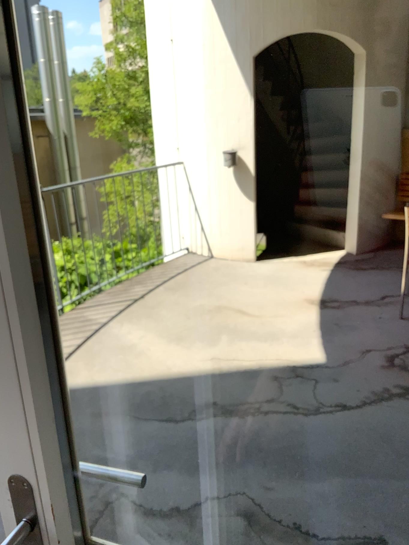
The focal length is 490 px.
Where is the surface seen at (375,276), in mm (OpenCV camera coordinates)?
(383, 8, 1092)

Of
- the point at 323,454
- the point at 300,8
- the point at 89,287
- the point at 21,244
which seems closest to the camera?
the point at 21,244

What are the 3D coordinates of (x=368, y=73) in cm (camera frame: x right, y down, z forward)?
(32, -38, 93)

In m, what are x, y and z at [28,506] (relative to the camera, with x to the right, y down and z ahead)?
(-0.24, 0.31, 0.66)

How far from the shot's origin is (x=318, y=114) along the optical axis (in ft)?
2.90

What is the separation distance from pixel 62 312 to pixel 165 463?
1009 millimetres

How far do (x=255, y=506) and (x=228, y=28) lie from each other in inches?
75.4

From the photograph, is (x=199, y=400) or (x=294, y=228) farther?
(x=199, y=400)

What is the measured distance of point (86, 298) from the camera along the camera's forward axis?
146cm

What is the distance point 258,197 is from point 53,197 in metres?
1.14

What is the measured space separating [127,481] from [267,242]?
4.04ft

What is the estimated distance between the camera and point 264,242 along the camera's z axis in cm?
229

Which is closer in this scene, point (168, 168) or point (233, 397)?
point (168, 168)

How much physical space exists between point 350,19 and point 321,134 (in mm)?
804

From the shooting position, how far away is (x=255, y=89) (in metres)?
2.17

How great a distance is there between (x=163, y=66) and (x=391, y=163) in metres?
0.49

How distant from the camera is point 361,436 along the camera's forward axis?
127 centimetres

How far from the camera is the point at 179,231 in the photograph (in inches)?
42.8

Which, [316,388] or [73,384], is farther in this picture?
[73,384]

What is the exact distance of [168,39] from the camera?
0.96 meters

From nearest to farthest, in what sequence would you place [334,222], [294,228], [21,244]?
[21,244], [334,222], [294,228]

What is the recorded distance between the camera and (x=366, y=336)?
1110 mm

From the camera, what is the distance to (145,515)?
192cm
